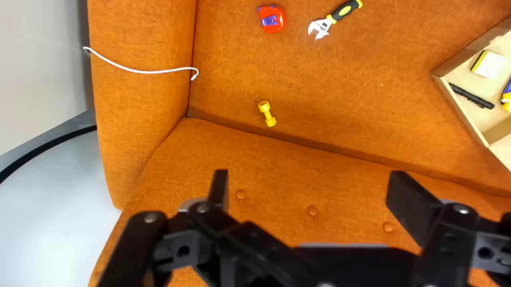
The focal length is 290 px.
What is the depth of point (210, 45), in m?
0.772
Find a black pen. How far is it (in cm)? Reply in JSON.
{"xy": [472, 96], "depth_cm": 73.8}
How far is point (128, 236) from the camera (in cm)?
9.7
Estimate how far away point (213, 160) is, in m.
0.740
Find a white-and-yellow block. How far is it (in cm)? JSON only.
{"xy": [490, 64], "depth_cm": 69.6}
